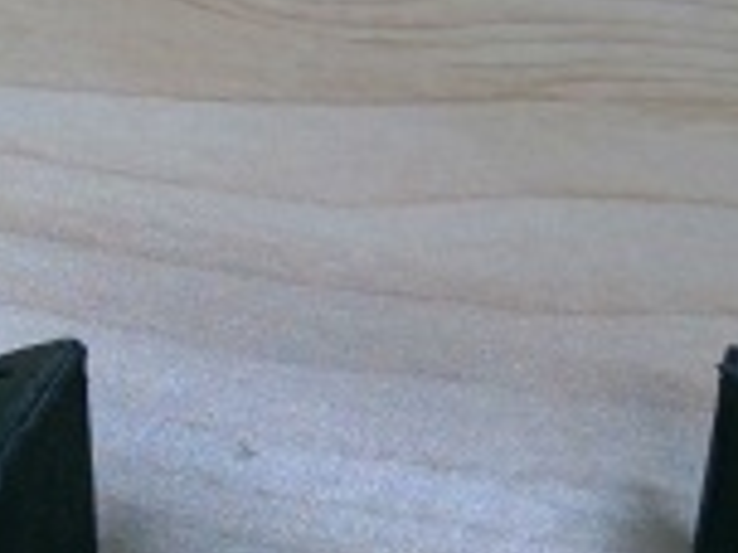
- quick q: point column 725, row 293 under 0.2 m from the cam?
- yes
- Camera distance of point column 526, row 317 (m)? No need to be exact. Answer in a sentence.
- From the lens, point column 526, row 317 is about 0.12 m away.
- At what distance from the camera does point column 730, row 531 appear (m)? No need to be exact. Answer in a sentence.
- Measured from the camera, point column 730, row 531 is 0.09 m away.
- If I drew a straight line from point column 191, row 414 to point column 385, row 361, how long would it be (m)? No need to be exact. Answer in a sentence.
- The straight-line distance between point column 191, row 414 and point column 385, row 361 is 0.02 m.
